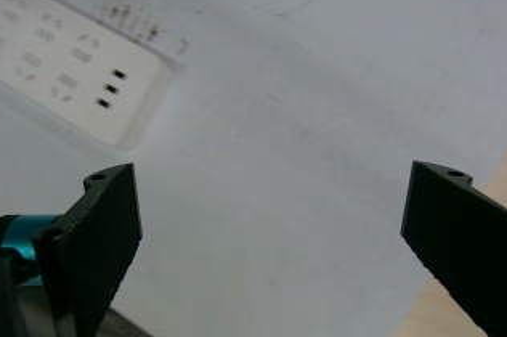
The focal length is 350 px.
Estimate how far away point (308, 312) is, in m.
0.294
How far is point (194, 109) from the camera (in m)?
0.314
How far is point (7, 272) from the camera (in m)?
0.062
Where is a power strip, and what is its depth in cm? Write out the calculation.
Location: (48, 66)
Edge pixels: (29, 99), (76, 11)
Size in the image = sqrt((76 - 29)^2 + (99 - 11)^2) = 100 px
True size: about 8.8 cm
Depth = focal length * true size / size in the image = 350 * 8.8 / 100 = 30.8 cm
